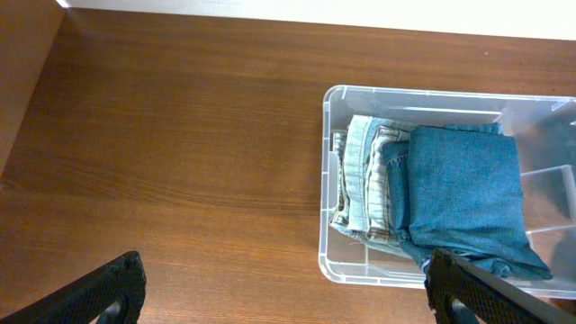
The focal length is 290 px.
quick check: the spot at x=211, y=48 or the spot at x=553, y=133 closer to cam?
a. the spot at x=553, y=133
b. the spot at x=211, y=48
a

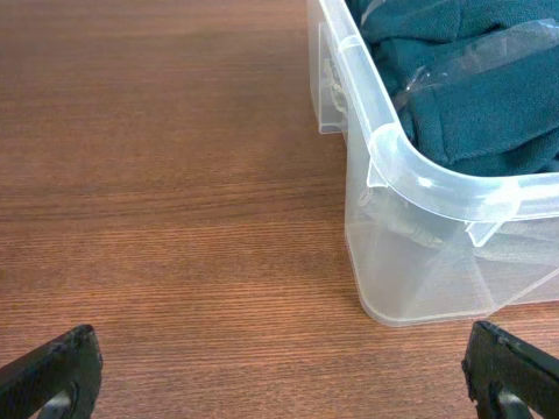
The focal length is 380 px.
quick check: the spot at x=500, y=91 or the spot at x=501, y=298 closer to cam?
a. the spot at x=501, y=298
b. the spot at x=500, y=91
b

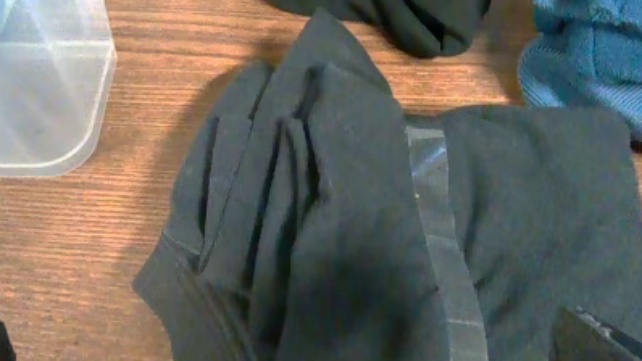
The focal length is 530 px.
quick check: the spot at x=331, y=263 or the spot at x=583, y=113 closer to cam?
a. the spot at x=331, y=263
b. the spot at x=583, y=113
a

